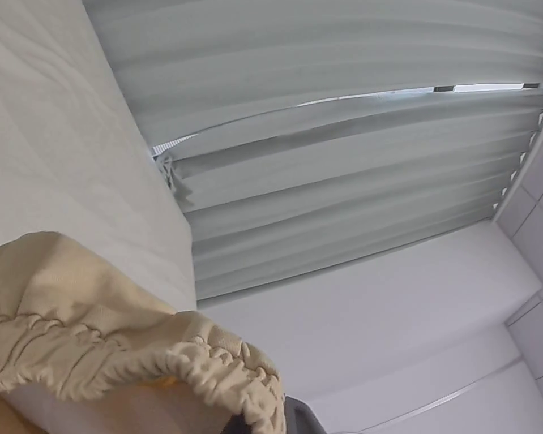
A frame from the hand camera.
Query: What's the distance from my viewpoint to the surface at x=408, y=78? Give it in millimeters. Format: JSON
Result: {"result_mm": 1281}
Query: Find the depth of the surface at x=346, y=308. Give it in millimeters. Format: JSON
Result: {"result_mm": 2099}
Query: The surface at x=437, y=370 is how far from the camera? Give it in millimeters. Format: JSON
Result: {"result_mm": 2205}
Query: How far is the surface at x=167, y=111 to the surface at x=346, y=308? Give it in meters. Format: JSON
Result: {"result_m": 1.763}
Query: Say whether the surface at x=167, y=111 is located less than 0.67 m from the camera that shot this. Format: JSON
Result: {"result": false}
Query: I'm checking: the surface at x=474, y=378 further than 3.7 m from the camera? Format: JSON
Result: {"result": false}
